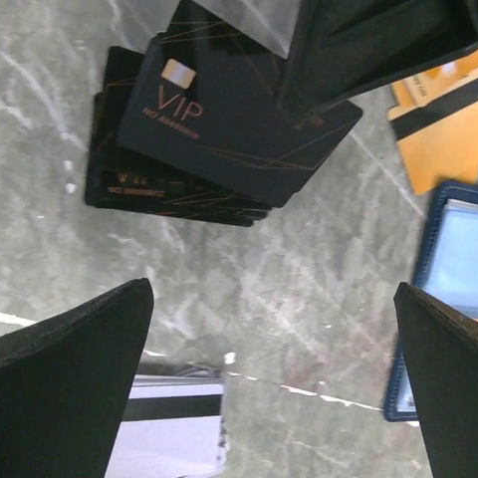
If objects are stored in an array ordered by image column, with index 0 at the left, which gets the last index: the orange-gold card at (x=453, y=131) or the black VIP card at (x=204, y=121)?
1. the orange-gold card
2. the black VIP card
1. the orange-gold card
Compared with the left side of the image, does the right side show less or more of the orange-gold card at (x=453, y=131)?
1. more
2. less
1. more
